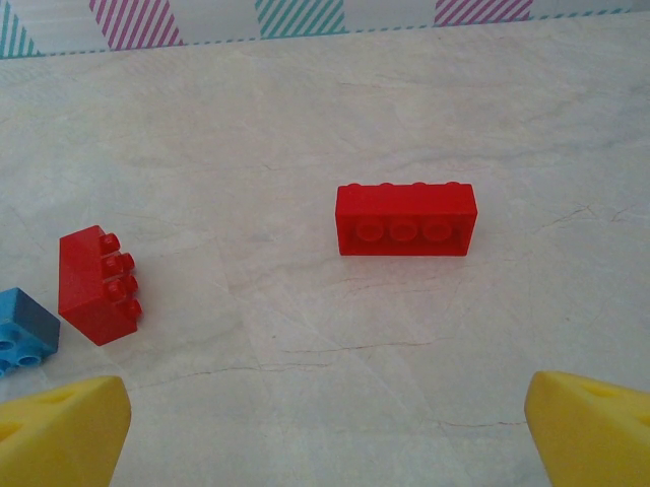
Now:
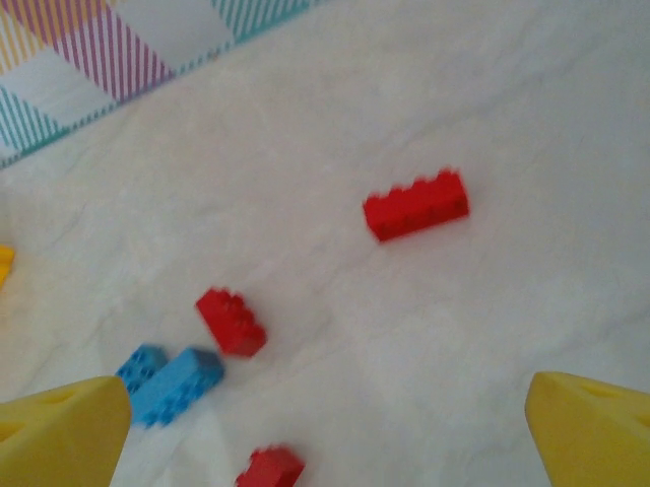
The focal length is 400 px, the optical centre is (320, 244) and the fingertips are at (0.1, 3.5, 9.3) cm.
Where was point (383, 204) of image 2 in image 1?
[365, 193]
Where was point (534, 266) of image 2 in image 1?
[539, 335]
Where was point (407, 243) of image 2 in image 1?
[377, 264]
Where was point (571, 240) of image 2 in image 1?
[593, 317]
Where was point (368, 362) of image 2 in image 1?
[267, 398]
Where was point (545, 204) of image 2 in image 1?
[565, 268]
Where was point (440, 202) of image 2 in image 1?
[438, 215]
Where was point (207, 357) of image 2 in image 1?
[39, 320]
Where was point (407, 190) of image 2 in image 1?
[402, 186]
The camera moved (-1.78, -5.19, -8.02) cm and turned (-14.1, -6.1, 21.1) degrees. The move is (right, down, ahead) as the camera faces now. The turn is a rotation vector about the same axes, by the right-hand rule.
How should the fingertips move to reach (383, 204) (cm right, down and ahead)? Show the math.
Same point in image 1: (365, 193)
Lens distortion: small
Corrected for the turn = (365, 193) rotated by (14.1, 6.1, -21.1) degrees = (370, 65)
Shift in y = 65 - 204 = -139 px
Pixels from centre = 65 - 244 = -179 px
Depth = (focal length * move down - pixels from centre * move ahead) / shift = (400 * (-5.19) - (-179) * (-8.02)) / (-139) = (-2076 - 1435.58) / (-139) = -3511.58 / (-139) = 25.3 cm
Right of the camera = (x - centre x) * depth / focal length = (383 - 320) * 25.3 / 400 = 4.0 cm
Down from the camera = (y - centre y) * depth / focal length = (204 - 244) * 25.3 / 400 = -2.5 cm
Offset = (right, down, depth) - fingertips = (4.0, -2.5, 25.3) - (0.1, 3.5, 9.3) = (3.9, -6.0, 16.0) cm
If I closed now, would that point be between the fingertips? no
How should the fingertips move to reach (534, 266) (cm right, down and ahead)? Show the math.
Same point in image 1: (539, 335)
Lens distortion: small
Corrected for the turn = (539, 335) rotated by (14.1, 6.1, -21.1) degrees = (599, 142)
Shift in y = 142 - 266 = -124 px
Pixels from centre = 142 - 244 = -102 px
Depth = (focal length * move down - pixels from centre * move ahead) / shift = (400 * (-5.19) - (-102) * (-8.02)) / (-124) = (-2076 - 818.04) / (-124) = -2894.04 / (-124) = 23.3 cm
Right of the camera ~ 12.6 cm
Down from the camera ~ 1.3 cm
Offset = (right, down, depth) - fingertips = (12.6, 1.3, 23.3) - (0.1, 3.5, 9.3) = (12.5, -2.2, 14.0) cm
If I closed now, would that point be between the fingertips? no
